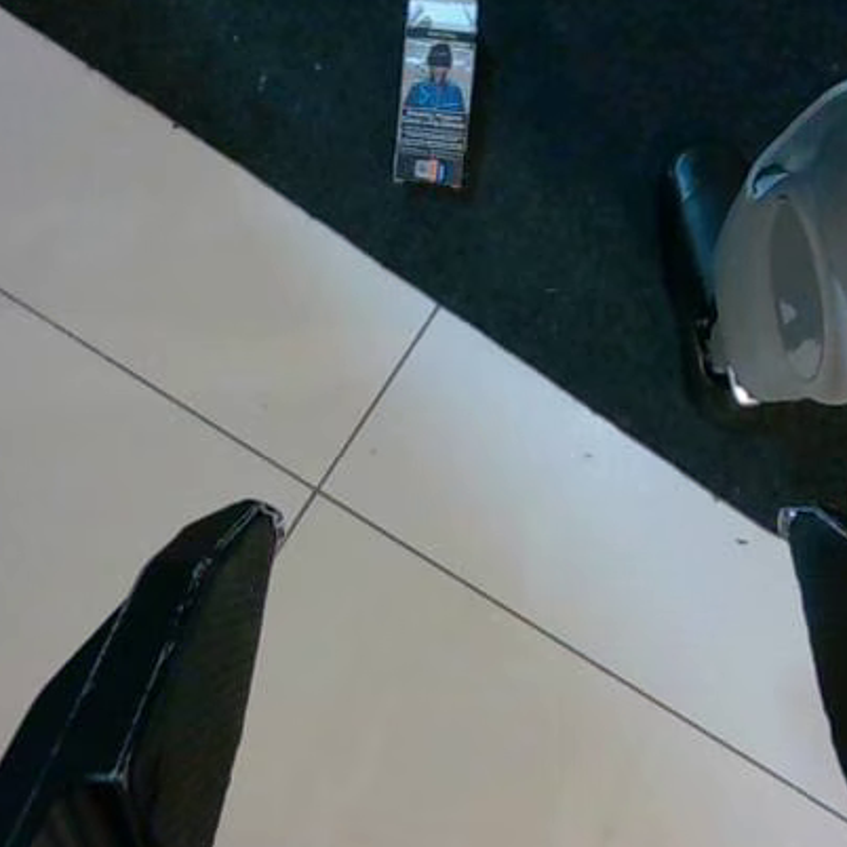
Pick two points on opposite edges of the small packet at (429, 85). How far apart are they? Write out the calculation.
Real span ≈ 4.7 cm
Edges: (400, 83), (470, 89)
Span in the image = √((470 - 400)² + (89 - 83)²) = 70 px
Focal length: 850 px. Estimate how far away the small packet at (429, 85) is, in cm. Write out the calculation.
Depth = focal length · real span / span in the image = 850 · 4.7 / 70 = 57.1 cm
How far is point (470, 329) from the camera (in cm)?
64.0
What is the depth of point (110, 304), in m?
0.657
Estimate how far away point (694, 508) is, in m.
0.674
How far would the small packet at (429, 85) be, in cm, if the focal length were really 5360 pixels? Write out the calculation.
Depth = focal length · real span / span in the image = 5360 · 4.7 / 70 = 359.9 cm
